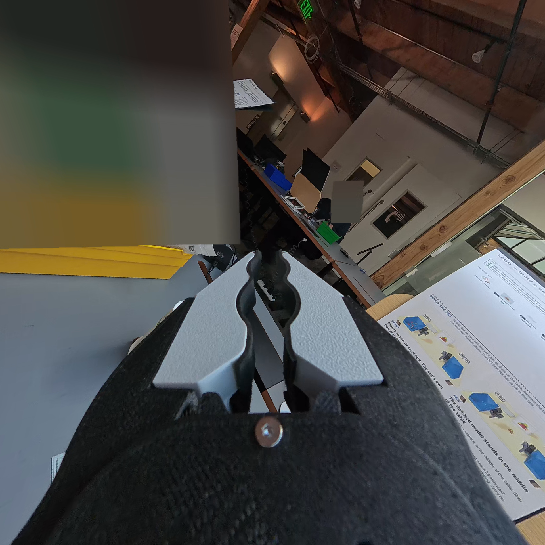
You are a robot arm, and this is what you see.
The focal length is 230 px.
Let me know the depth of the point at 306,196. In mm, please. Around 2115 mm.
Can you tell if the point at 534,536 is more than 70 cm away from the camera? Nope
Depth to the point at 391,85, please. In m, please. Roughly 4.294 m from the viewpoint.
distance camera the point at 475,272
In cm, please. That's 40.4 cm.
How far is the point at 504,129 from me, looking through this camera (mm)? Roughly 3359 mm.
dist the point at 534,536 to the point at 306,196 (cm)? roughly 210.1 cm
